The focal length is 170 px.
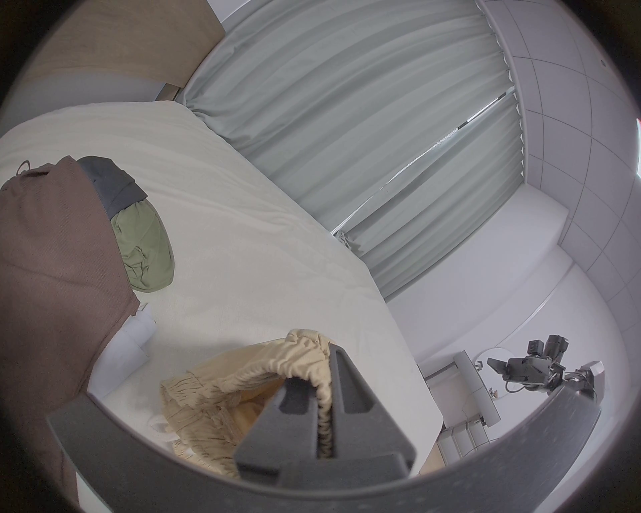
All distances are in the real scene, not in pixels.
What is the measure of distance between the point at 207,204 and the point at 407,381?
1.005 metres

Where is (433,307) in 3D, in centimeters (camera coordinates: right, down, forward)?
(138.2, 61.7, 184.1)

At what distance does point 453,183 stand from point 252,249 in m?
1.739

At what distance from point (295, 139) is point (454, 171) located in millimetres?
1344

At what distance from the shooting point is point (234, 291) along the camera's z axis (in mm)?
307

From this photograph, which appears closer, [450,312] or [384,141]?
[384,141]

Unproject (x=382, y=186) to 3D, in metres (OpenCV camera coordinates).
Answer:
(0.480, -0.538, 1.236)

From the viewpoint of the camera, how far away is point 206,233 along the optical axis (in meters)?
0.333

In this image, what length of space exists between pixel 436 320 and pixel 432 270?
0.633 meters

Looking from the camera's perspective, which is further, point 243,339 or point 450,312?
point 450,312

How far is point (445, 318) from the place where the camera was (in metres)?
1.730

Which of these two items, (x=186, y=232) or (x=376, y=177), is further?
(x=376, y=177)

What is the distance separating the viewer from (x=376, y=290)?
1392 millimetres

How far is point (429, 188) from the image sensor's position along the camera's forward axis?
1.260m

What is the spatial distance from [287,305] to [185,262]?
242 mm

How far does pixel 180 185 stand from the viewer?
0.333 metres

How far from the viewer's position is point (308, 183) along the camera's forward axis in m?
1.135

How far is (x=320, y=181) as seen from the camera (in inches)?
44.85

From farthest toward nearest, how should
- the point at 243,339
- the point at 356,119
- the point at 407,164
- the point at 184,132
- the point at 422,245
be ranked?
1. the point at 422,245
2. the point at 407,164
3. the point at 356,119
4. the point at 184,132
5. the point at 243,339

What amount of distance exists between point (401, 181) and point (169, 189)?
1404mm

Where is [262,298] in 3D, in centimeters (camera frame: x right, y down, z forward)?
(-12.4, 8.8, 35.4)

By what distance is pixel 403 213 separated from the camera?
139.1 cm

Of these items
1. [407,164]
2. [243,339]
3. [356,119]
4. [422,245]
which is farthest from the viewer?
[422,245]
